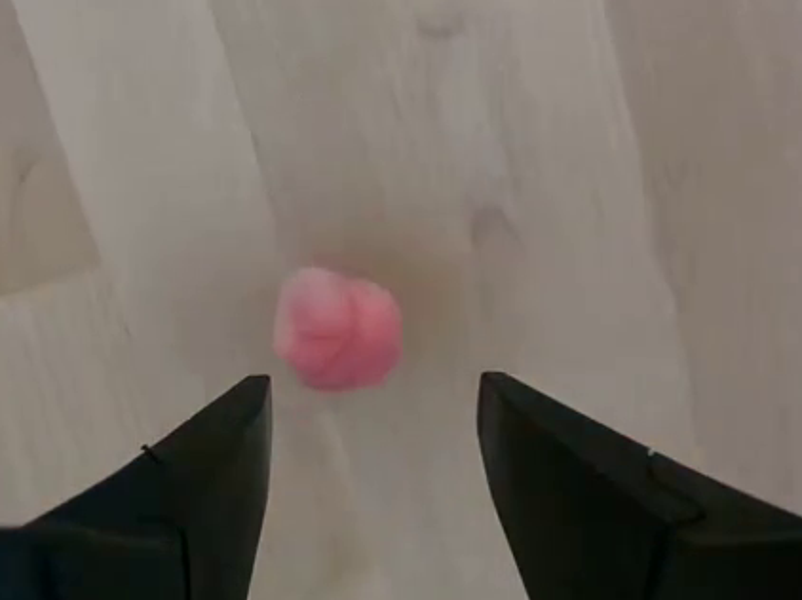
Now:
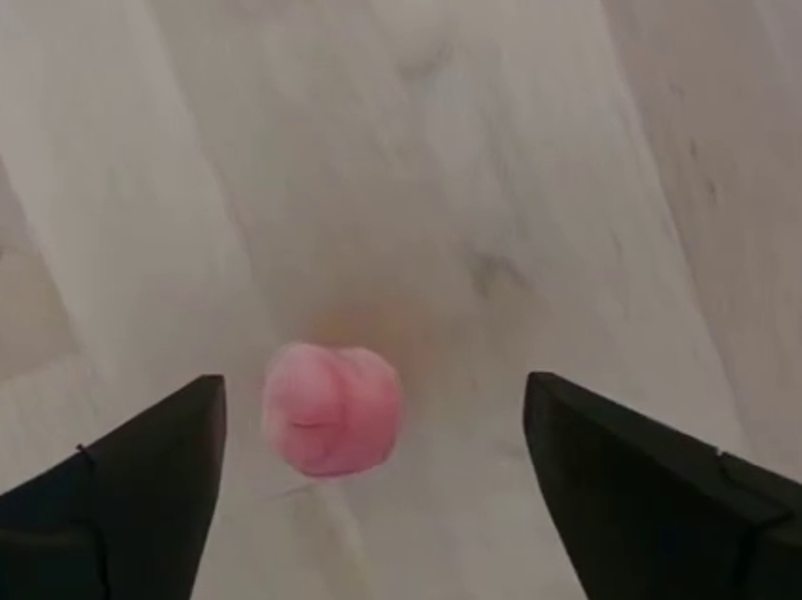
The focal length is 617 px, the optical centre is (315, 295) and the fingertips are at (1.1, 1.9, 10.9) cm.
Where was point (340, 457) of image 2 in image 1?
[342, 373]
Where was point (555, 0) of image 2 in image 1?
out of view
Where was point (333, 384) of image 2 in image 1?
[344, 302]
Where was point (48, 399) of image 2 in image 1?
[64, 310]
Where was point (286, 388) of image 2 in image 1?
[299, 304]
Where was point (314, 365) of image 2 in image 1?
[327, 285]
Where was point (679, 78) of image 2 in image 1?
[661, 67]
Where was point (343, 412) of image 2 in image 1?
[351, 328]
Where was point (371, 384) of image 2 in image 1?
[377, 305]
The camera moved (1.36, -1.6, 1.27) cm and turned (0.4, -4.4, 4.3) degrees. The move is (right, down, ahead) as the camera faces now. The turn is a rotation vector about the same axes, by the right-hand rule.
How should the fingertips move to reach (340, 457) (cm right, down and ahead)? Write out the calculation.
Same point in image 1: (342, 373)
Lens distortion: small
Corrected for the turn = (342, 373) rotated by (-0.4, 4.4, -4.3) degrees = (396, 374)
Disparity in y = 374 - 457 = -83 px
Pixels from centre = 374 - 295 = 79 px
Depth = (focal length * move down - pixels from centre * move ahead) / disparity = (617 * (-1.6) - 79 * 1.27) / (-83) = (-987.2 - 100.33) / (-83) = -1087.53 / (-83) = 13.1 cm
Right of the camera = (x - centre x) * depth / focal length = (340 - 315) * 13.1 / 617 = 0.5 cm
Down from the camera = (y - centre y) * depth / focal length = (457 - 295) * 13.1 / 617 = 3.4 cm
From the fingertips = (right, down, depth) - fingertips = (0.5, 3.4, 13.1) - (1.1, 1.9, 10.9) = (-0.6, 1.5, 2.2) cm
Between the fingers? no
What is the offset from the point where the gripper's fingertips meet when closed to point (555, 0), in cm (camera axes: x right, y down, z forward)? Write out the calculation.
Same point in image 1: out of view, so can't triangulate
Depth by eye: about 13.3 cm
Right of the camera = (x - centre x) * depth / focal length = (555 - 315) * 13.3 / 617 = 5.2 cm
Down from the camera = (y - centre y) * depth / focal length = (0 - 295) * 13.3 / 617 = -6.4 cm
From the fingertips = (right, down, depth) - fingertips = (5.2, -6.4, 13.3) - (1.1, 1.9, 10.9) = (4.1, -8.3, 2.4) cm
Between the fingers? no
